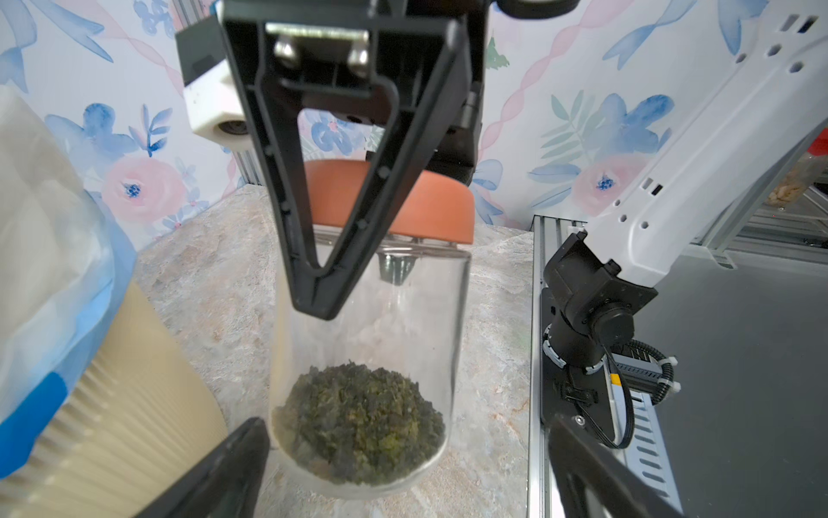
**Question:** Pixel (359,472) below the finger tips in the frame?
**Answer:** yes

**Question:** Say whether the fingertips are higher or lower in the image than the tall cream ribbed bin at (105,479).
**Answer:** higher

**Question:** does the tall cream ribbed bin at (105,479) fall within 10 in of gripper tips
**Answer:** yes

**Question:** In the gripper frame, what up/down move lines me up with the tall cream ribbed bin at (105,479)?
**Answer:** 2.2 in down

